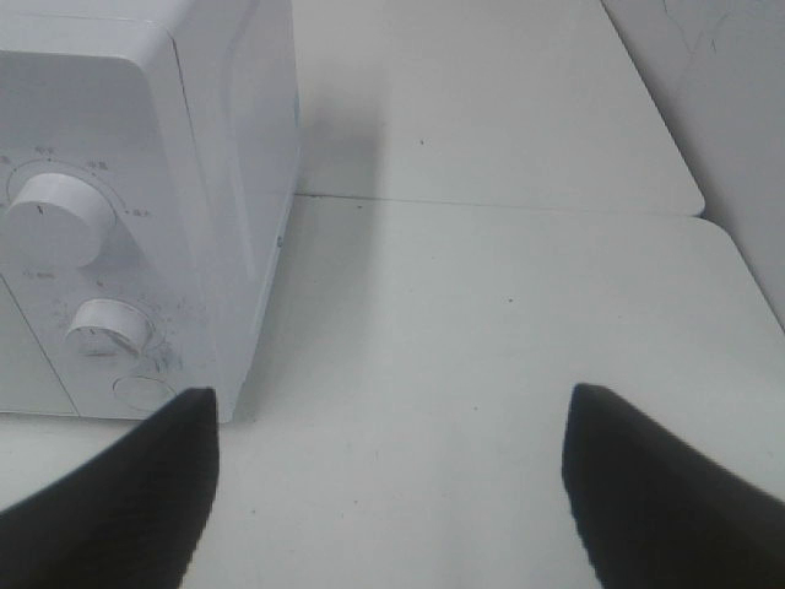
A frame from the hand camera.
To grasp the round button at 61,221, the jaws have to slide left.
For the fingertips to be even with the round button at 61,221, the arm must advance 13.5 cm.
